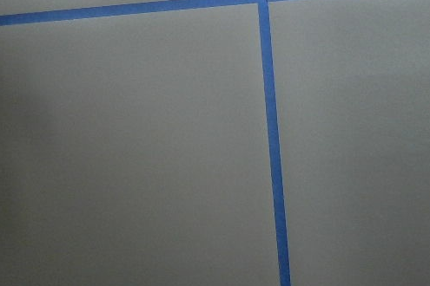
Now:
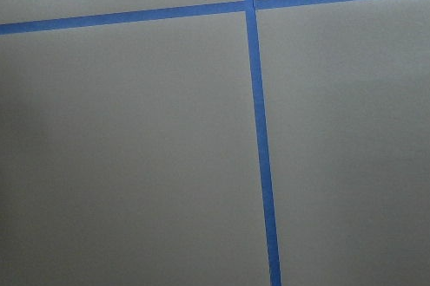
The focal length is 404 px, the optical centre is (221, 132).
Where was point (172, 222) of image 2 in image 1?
[181, 215]
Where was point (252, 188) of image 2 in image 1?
[262, 182]
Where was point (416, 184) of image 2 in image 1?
[428, 180]
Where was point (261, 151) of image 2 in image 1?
[271, 144]
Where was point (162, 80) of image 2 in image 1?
[172, 72]
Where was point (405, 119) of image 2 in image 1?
[418, 114]
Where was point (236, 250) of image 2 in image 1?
[246, 244]
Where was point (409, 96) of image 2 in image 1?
[423, 91]
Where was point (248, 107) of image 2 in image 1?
[259, 101]
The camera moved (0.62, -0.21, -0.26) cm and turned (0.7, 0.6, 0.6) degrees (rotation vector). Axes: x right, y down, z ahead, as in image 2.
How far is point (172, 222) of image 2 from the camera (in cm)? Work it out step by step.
Same point in image 1: (181, 215)
Lens distortion: small
With the camera's turn undone = (181, 215) rotated by (-0.7, -0.6, -0.6) degrees = (178, 221)
Parallax in x = 178 - 172 = 6 px, too small to triangulate
Depth ≈ 37.9 cm
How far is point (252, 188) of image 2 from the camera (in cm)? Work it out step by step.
Same point in image 1: (262, 182)
Lens distortion: small
With the camera's turn undone = (262, 182) rotated by (-0.7, -0.6, -0.6) degrees = (258, 187)
Parallax in x = 258 - 252 = 6 px, too small to triangulate
Depth ≈ 37.8 cm
